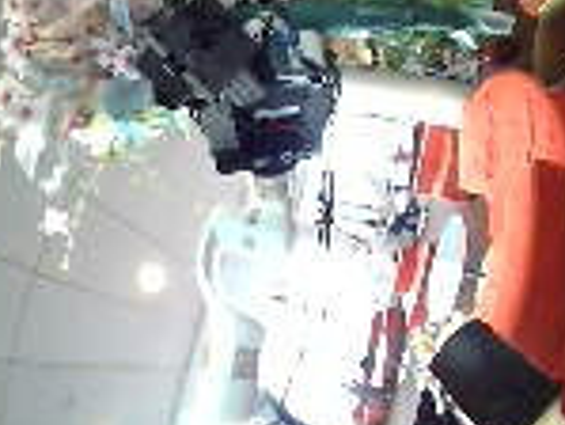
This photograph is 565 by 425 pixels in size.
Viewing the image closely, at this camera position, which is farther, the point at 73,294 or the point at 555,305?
the point at 73,294

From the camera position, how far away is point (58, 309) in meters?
1.478

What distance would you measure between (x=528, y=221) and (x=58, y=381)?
8.632 ft

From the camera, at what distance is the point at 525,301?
69.4 centimetres

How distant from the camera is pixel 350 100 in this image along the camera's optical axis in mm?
2766

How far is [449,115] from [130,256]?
313.2 cm

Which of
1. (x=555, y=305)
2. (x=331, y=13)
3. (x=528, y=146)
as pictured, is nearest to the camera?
(x=331, y=13)

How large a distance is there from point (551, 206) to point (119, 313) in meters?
2.640

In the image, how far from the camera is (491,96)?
1727 millimetres

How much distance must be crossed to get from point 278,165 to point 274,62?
159mm

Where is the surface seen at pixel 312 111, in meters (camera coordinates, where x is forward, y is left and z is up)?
(0.333, -0.035, 0.120)

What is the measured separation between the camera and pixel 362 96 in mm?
2706

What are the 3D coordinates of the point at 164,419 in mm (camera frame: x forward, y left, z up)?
(2428, 1293, -2127)

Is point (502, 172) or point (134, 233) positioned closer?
point (502, 172)

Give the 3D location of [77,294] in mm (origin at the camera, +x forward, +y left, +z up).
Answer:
(1625, 1374, -494)

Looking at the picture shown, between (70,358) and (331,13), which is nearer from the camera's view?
(331,13)

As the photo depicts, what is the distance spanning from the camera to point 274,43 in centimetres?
23.3

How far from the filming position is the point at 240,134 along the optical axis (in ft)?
1.177

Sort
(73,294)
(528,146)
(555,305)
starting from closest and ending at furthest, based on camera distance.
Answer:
(555,305)
(528,146)
(73,294)

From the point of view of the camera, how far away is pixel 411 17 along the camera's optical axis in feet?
0.691

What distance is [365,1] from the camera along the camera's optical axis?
0.706 feet

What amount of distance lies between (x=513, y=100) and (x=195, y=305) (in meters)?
3.311

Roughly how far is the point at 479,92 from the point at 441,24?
8.014ft
